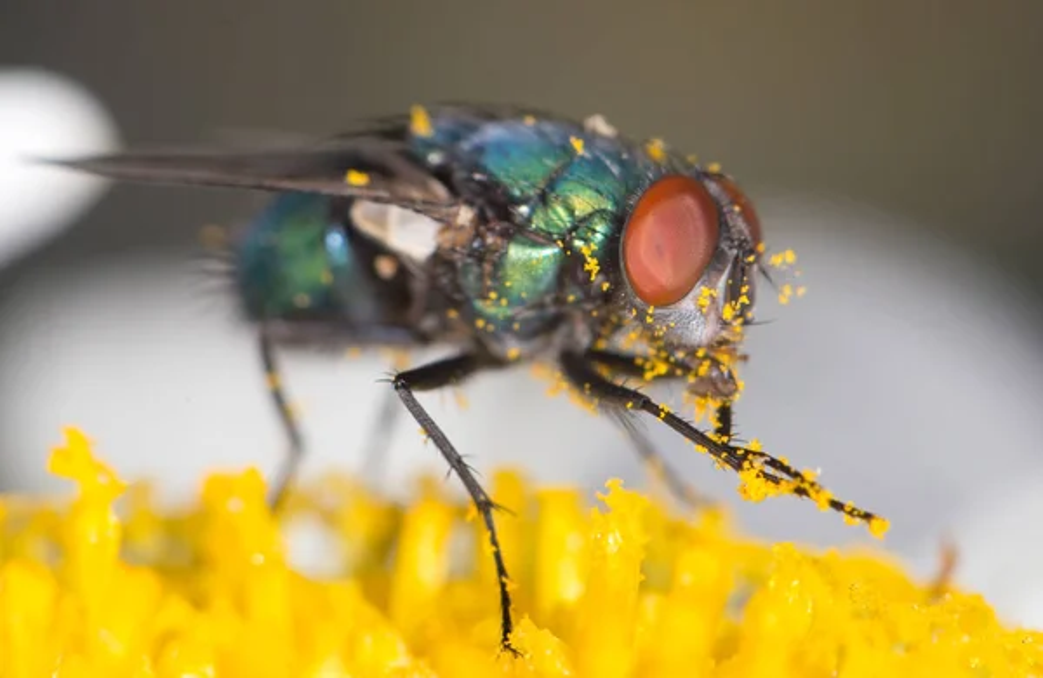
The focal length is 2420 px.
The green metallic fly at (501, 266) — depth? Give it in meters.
About 0.038 m.
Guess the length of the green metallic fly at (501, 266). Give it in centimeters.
About 1.4 cm.
